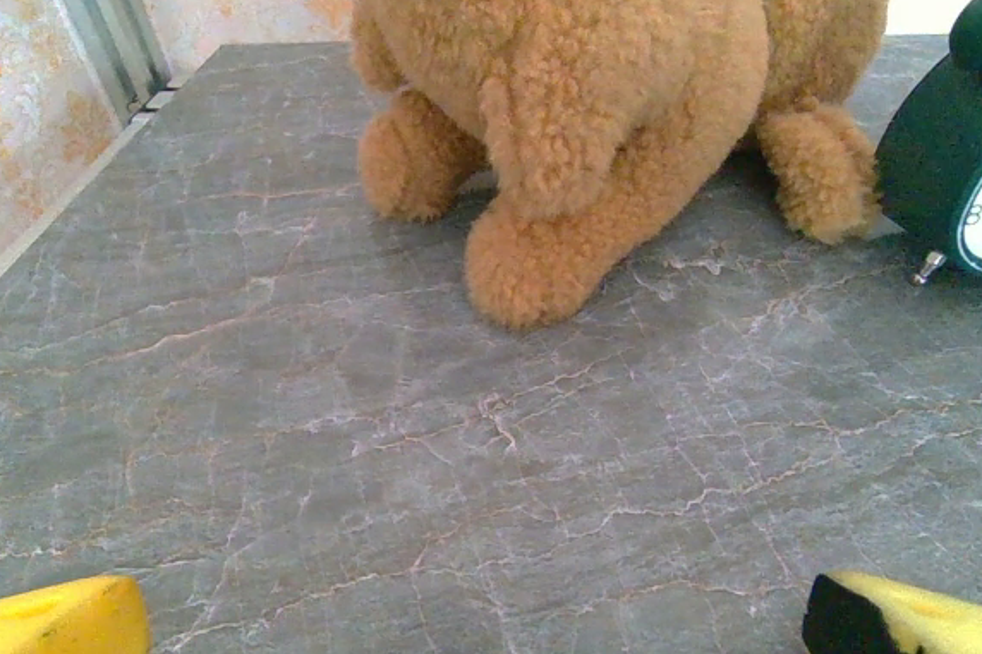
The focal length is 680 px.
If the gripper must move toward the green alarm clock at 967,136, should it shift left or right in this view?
right
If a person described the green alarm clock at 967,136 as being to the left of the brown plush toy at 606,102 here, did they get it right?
no
